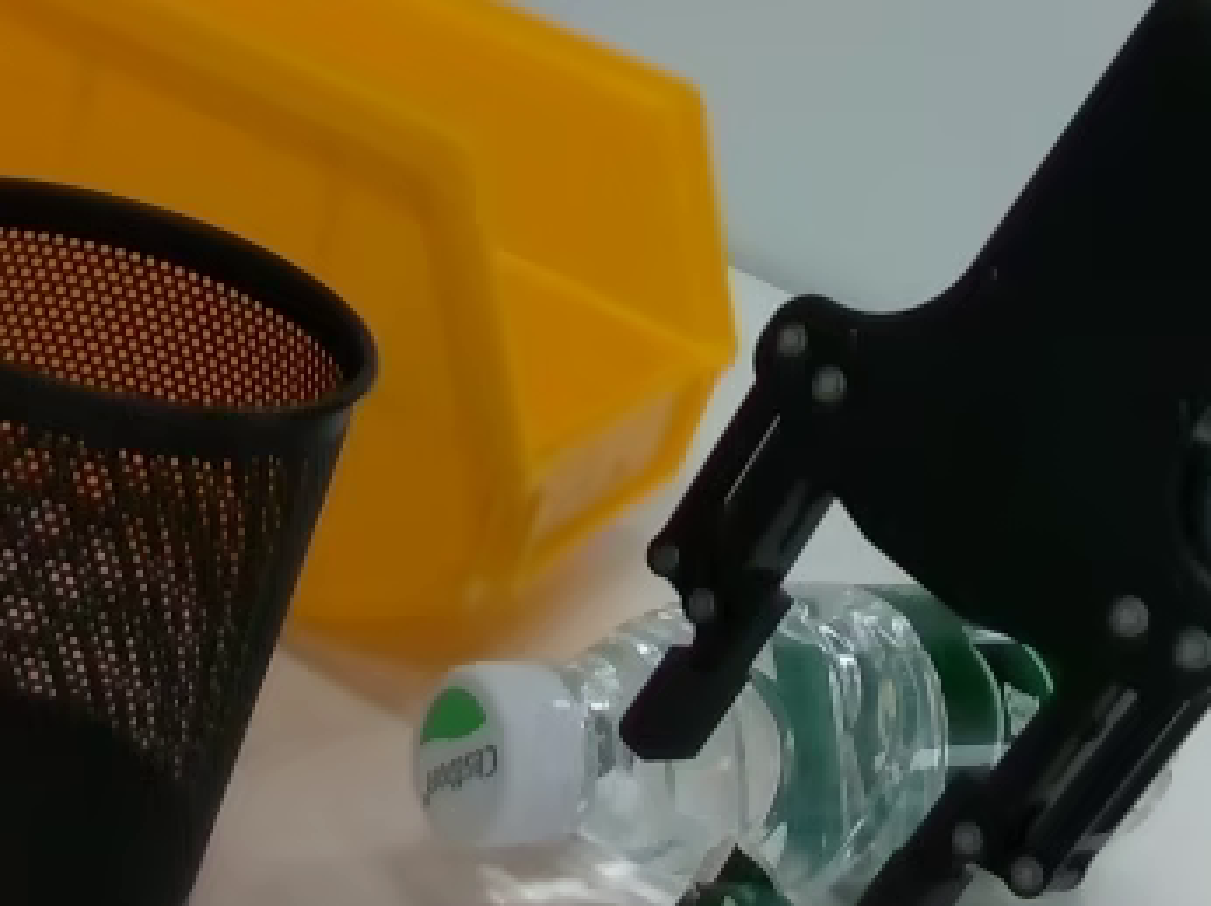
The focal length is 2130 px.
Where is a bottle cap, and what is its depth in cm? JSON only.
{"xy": [502, 743], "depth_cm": 37.0}
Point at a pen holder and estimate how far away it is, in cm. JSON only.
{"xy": [75, 411], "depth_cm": 29.0}
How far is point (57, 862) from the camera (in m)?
0.325
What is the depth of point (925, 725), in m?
0.417
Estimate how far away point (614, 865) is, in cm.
42.2
